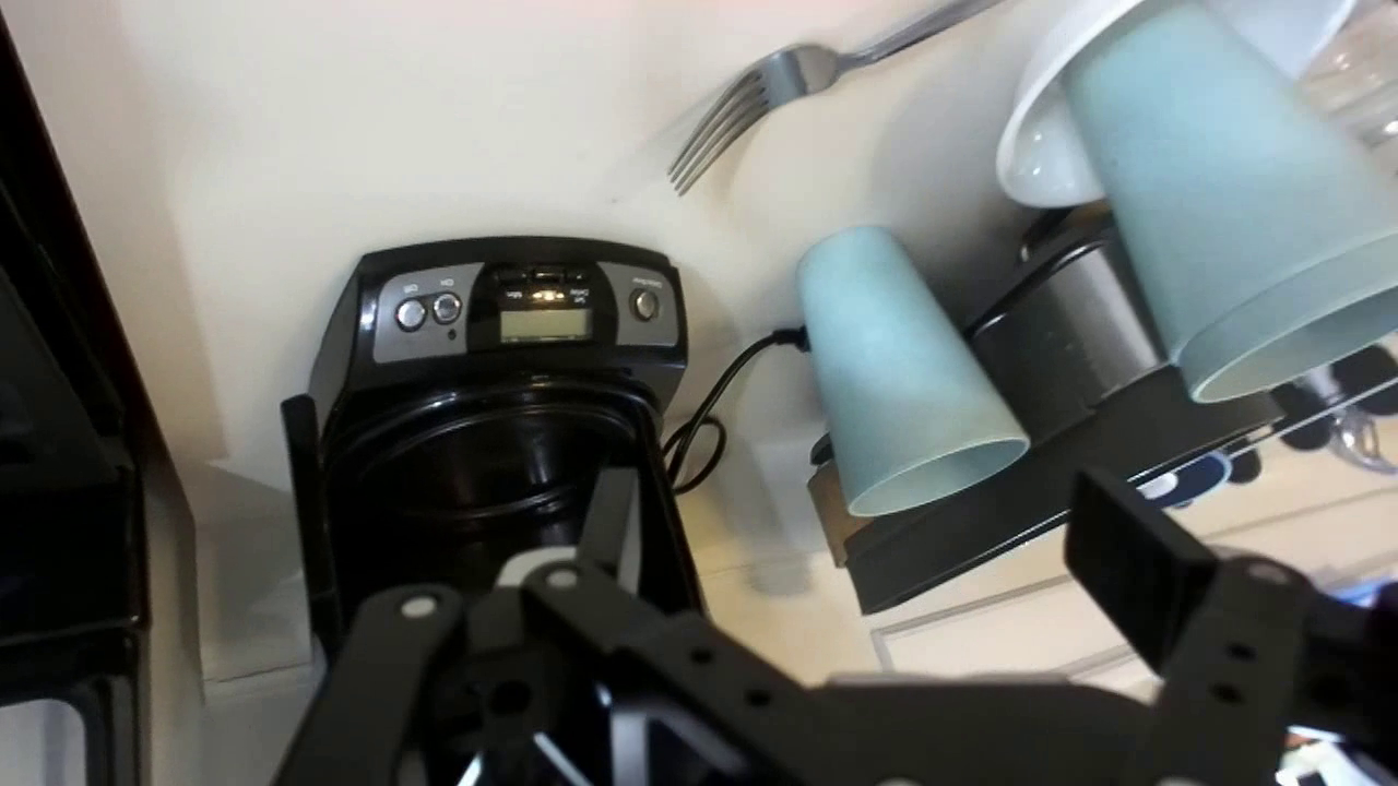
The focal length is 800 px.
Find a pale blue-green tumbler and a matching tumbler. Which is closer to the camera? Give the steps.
Pale blue-green tumbler: at (1223, 186), depth ≈ 27.4 cm
Matching tumbler: at (907, 372), depth ≈ 36.1 cm
Comparison: 27.4 < 36.1
Closer: pale blue-green tumbler
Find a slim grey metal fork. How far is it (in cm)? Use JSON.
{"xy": [803, 74], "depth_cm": 28.9}
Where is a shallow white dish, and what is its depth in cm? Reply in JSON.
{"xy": [1038, 164], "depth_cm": 34.8}
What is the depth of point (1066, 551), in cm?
16.2
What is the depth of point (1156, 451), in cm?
34.9
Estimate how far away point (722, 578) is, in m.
0.613
